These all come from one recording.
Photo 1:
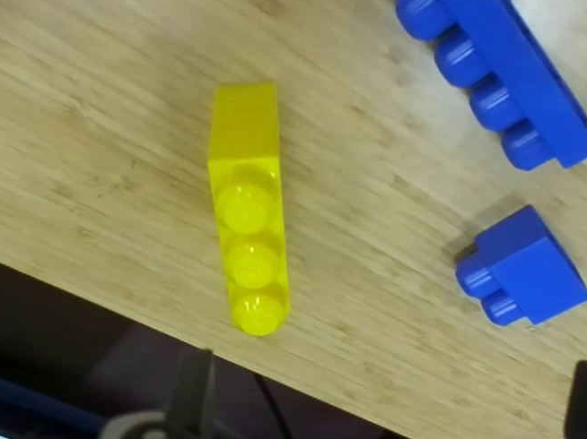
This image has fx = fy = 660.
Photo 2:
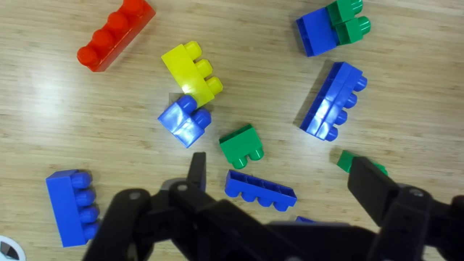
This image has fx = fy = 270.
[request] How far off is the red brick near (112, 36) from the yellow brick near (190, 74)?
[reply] 4.5 inches.
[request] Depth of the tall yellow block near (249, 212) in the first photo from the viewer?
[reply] 10.8 inches.
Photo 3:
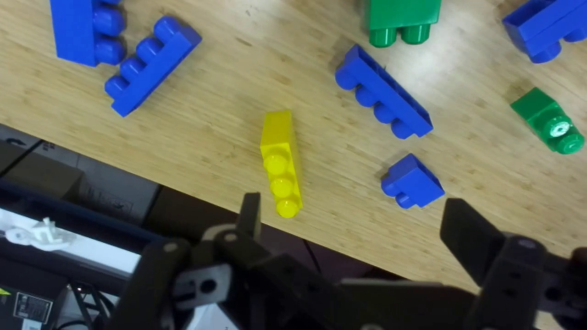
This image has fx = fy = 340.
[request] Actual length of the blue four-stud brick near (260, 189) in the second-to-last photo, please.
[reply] 5.1 inches.
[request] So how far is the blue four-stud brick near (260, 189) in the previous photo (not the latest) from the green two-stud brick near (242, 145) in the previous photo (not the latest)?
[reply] 3.3 inches.
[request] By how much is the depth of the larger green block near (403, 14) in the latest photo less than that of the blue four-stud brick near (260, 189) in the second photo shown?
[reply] 5.8 inches.
